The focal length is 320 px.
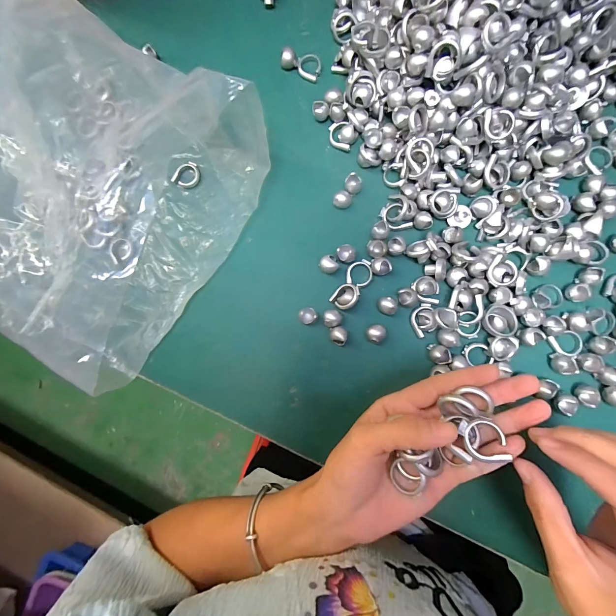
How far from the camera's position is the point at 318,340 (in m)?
0.28

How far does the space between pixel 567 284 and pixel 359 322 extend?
18.1 centimetres

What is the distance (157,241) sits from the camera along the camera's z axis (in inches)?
11.75

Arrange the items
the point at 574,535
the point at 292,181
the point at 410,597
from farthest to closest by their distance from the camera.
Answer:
the point at 292,181, the point at 410,597, the point at 574,535

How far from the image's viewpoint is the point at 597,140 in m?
0.28

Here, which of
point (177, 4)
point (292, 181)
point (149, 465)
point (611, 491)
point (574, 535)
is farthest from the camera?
point (149, 465)

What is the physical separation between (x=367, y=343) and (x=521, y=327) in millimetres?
130

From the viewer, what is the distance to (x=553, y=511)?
0.17 metres

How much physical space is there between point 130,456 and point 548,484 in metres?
1.15

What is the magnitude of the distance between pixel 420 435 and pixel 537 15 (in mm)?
323

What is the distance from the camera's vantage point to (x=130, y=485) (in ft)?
3.37

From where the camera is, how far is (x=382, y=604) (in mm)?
179

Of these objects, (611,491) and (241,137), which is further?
(241,137)

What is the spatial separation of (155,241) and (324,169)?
0.17 metres

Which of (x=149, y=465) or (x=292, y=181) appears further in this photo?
(x=149, y=465)

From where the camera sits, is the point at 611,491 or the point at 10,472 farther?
the point at 10,472

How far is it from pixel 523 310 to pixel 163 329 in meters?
0.31

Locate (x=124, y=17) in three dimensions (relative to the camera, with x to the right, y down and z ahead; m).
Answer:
(-0.187, -0.296, 0.321)

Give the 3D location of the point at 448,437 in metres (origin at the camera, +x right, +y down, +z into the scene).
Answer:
(0.081, 0.075, 0.182)

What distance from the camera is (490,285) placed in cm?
26.6

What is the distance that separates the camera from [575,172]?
0.27 meters

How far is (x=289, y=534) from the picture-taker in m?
0.22

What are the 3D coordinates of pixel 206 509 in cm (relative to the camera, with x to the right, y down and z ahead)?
(-8.5, 16.8, 26.3)
